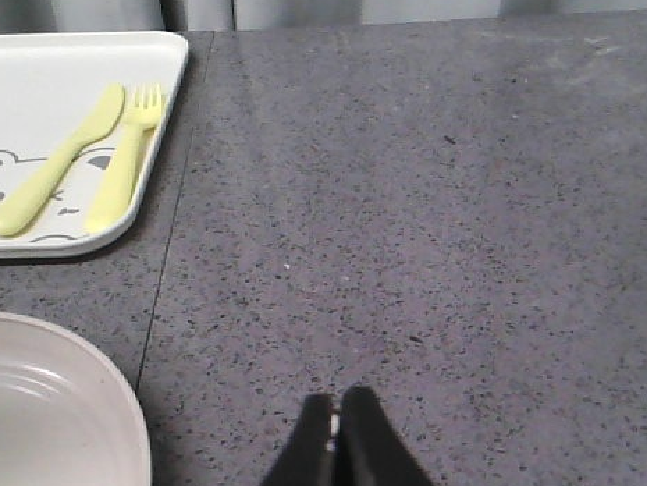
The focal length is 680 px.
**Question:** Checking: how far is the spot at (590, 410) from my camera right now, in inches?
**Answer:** About 11.1 in.

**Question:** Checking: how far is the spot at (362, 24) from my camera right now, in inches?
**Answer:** About 23.6 in.

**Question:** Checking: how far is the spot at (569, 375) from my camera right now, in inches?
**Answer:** About 11.6 in.

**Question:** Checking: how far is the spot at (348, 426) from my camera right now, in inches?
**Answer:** About 3.8 in.

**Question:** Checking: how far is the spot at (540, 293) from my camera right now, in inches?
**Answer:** About 13.2 in.

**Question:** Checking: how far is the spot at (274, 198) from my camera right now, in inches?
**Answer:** About 15.9 in.

